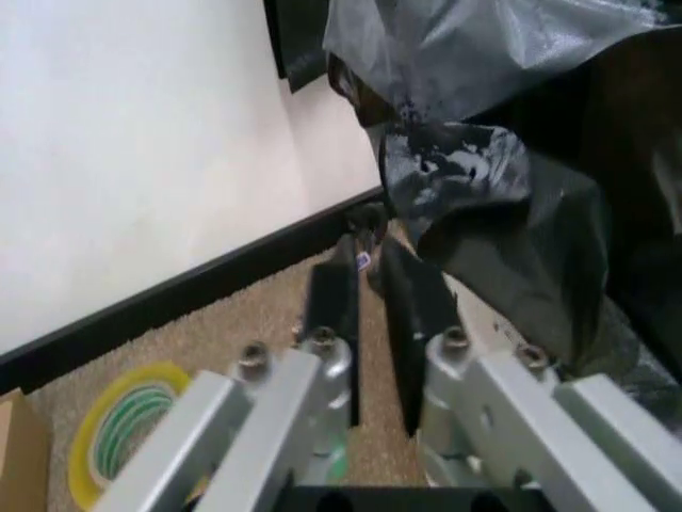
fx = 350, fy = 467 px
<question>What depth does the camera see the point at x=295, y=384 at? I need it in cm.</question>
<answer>7.4 centimetres.</answer>
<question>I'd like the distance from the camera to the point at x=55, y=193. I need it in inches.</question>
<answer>13.3 inches.</answer>
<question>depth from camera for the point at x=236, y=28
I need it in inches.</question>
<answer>13.9 inches.</answer>
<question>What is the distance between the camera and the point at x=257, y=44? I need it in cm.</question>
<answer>36.8 centimetres.</answer>
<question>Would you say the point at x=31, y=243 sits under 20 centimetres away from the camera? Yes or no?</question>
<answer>No.</answer>
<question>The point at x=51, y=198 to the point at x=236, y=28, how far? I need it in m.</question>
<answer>0.224 metres.</answer>
